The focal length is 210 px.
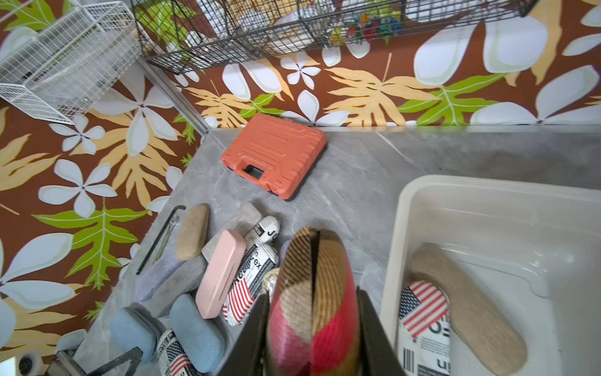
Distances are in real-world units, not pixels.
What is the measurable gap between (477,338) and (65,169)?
880 mm

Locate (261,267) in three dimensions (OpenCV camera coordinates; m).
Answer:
(-0.074, 0.145, 0.410)

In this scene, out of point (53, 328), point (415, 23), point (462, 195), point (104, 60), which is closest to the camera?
point (462, 195)

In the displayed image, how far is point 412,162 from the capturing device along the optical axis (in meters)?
0.47

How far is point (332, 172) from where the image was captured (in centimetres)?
53.1

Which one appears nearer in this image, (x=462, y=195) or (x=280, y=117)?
(x=462, y=195)

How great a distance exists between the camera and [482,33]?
1.151 feet

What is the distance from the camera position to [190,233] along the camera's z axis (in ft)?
1.72

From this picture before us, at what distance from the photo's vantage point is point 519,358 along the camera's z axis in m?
0.26

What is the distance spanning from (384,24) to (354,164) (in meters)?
0.29

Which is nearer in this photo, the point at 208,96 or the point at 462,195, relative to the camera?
the point at 462,195

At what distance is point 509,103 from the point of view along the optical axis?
1.392 ft

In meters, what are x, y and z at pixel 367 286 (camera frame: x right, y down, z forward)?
(0.125, 0.169, 0.385)

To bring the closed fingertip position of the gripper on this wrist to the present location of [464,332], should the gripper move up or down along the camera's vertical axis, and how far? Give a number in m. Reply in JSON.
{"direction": "down", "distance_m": 0.132}

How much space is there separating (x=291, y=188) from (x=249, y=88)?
0.33 metres

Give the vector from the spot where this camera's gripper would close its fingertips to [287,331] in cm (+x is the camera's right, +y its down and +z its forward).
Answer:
(-0.4, -0.9, -3.0)

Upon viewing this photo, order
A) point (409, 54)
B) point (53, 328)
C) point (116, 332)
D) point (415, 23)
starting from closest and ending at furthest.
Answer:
point (415, 23) → point (409, 54) → point (116, 332) → point (53, 328)

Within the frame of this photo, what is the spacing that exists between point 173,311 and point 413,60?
0.70 metres

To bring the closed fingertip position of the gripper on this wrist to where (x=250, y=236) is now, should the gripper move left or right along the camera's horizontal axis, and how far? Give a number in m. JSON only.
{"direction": "left", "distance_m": 0.109}

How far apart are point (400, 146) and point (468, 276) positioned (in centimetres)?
28.6

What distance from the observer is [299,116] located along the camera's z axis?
2.114 ft

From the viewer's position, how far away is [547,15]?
30.9 cm

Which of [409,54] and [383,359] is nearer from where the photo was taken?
[383,359]

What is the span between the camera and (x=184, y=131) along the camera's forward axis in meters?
0.79

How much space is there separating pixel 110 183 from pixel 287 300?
29.94 inches

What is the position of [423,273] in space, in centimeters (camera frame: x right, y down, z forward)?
(19.7, 12.8, 33.5)

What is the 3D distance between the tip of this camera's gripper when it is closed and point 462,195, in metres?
0.26
